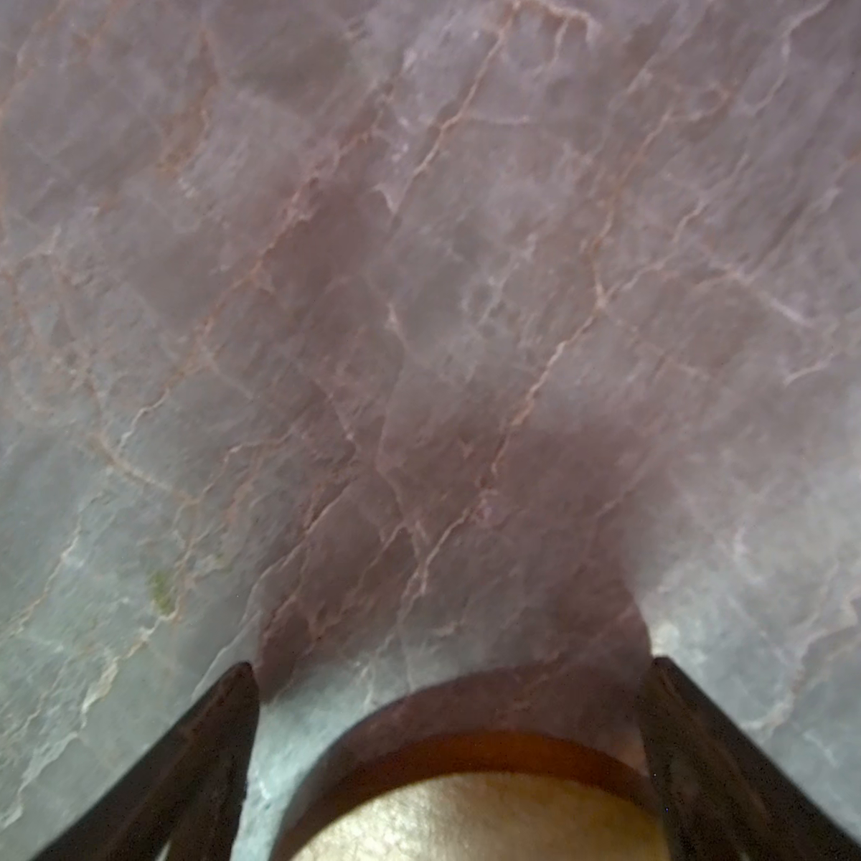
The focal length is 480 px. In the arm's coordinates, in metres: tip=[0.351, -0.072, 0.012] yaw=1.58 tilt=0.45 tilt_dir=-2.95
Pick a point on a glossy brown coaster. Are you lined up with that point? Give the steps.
Glossy brown coaster: at (468, 816)
Where the gripper would land: (437, 683)
Error right in the picture: about 0.007 m
Error up in the picture: about -0.020 m
Picture right, in the arm's axes = (cos(yaw), sin(yaw)) = (cos(1.58), sin(1.58)) = (-0.009, 1.000)
Picture up, in the arm's axes = (-sin(yaw), cos(yaw)) = (-1.000, -0.009)
Move = error right * picture right + error up * picture up = 0.007 * (-0.009, 1.000) + (-0.020) * (-1.000, -0.009) = (0.020, 0.007) m
Goal = tip + move = (0.351, -0.072) + (0.020, 0.007) = (0.371, -0.065) m
Distance to move = sqrt(0.020^2 + 0.007^2) = 0.021 m
Lined up (within 0.02 m)? 0.021 >= 0.02, so no
